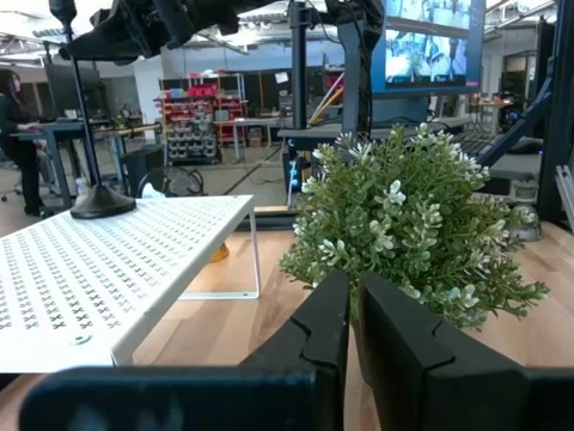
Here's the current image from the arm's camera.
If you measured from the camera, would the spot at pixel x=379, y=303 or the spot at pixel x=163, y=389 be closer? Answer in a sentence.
The spot at pixel x=163, y=389 is in front.
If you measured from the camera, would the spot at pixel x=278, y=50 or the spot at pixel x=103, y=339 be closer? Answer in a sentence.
The spot at pixel x=103, y=339 is in front.
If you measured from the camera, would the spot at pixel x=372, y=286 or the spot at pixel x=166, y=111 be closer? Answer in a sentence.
The spot at pixel x=372, y=286 is in front.
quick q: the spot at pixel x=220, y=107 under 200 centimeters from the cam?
no
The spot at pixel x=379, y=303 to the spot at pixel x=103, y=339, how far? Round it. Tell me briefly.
About 18 centimeters.
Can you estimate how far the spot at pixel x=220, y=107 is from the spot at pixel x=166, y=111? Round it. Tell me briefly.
Close to 54 centimeters.
